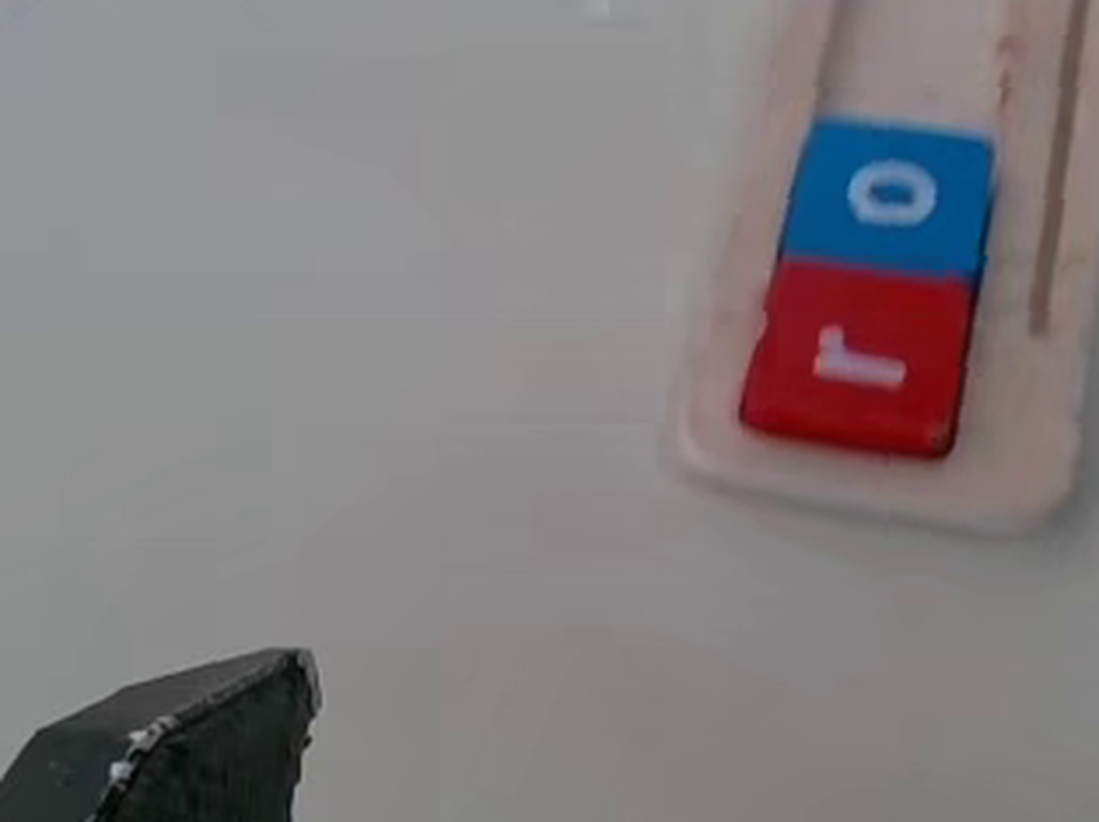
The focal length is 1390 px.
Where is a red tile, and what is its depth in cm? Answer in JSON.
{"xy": [862, 348], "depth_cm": 21.4}
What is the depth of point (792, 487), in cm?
20.7
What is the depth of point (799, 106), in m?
0.242
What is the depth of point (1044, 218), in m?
0.228
